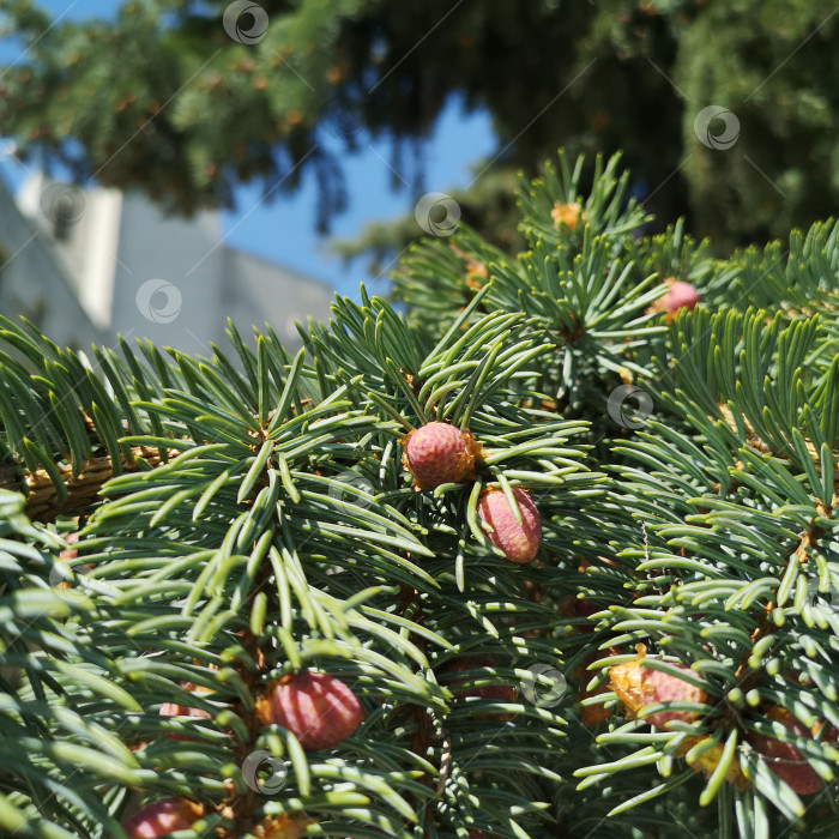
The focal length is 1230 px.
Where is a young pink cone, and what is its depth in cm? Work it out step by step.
Pixel: (312, 710)
Edges: (258, 699), (362, 720)
Size in pixels = √((362 − 258)² + (720 − 699)²) = 106 px
Physical size ≈ 2.1 cm
Distance = focal length × physical size / size in pixels = 1230 × 2.1 / 106 = 24.4 cm
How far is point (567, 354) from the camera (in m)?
0.261
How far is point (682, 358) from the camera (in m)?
0.259
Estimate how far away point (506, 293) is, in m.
0.263
